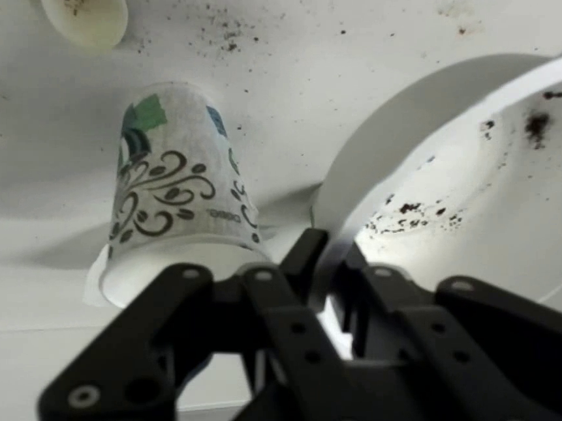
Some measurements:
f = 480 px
The scene depth at the white bowl near column 494, row 174 is two hundred nineteen millimetres.
The coffee cup near column 183, row 192 is at a depth of two hundred twenty-three millimetres.
Measured from the camera, pixel column 136, row 9 is two hundred twenty-nine millimetres away.
